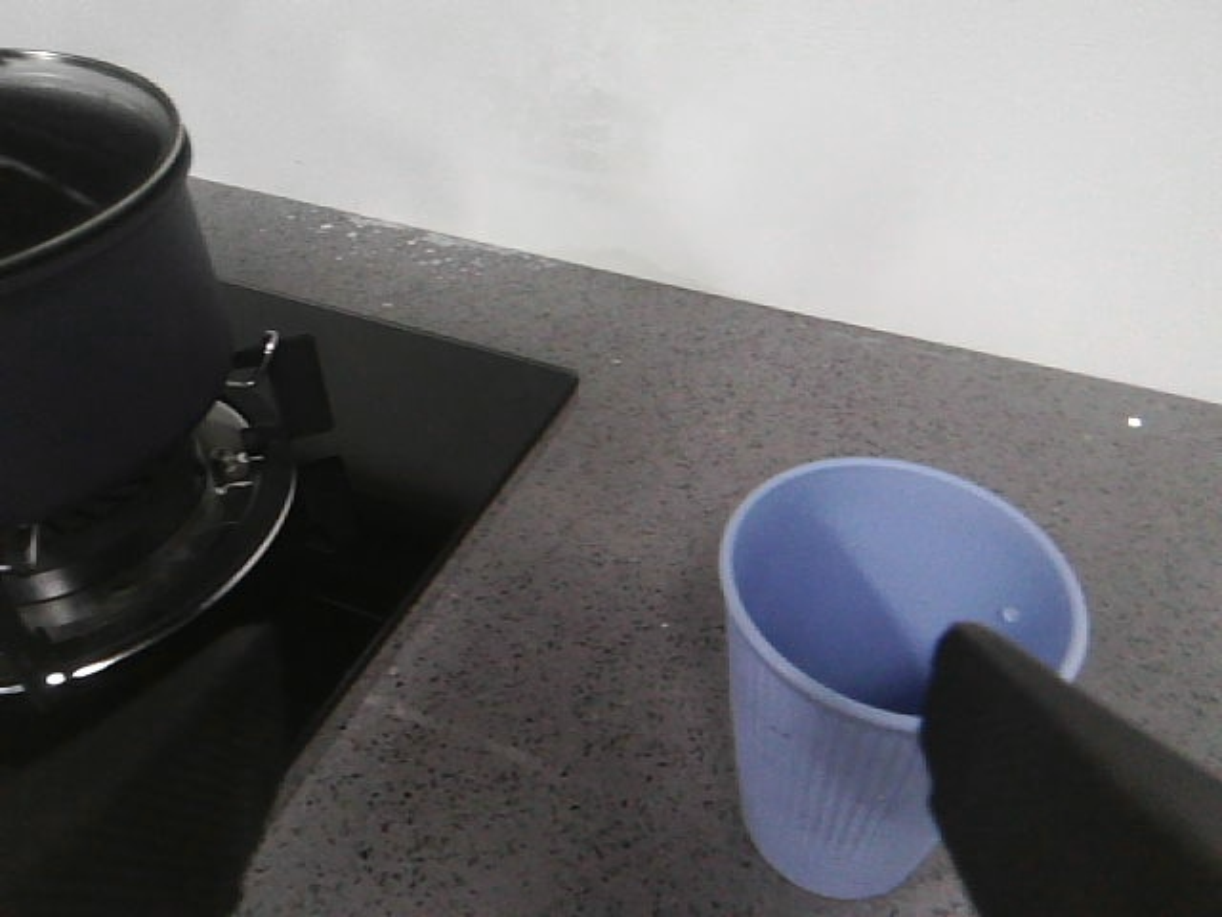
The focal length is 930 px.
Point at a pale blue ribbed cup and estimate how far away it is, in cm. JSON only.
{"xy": [869, 669], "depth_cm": 27.6}
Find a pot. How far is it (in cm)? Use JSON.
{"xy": [86, 287], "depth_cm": 25.8}
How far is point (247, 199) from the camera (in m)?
0.572
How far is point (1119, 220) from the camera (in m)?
0.401
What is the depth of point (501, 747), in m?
0.302
